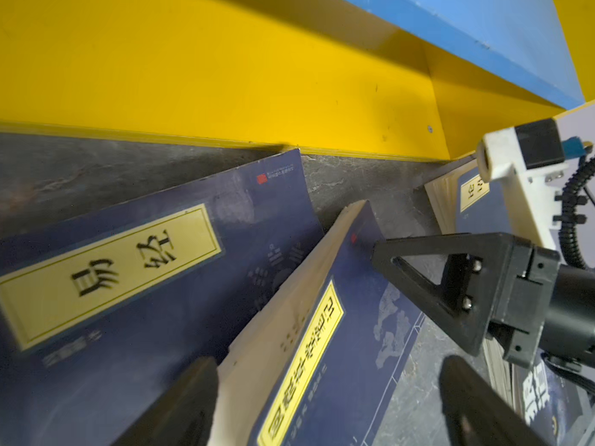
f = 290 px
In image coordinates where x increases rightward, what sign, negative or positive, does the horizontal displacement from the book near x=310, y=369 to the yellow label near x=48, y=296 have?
Negative
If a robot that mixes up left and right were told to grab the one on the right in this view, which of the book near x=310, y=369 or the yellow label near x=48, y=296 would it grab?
The yellow label
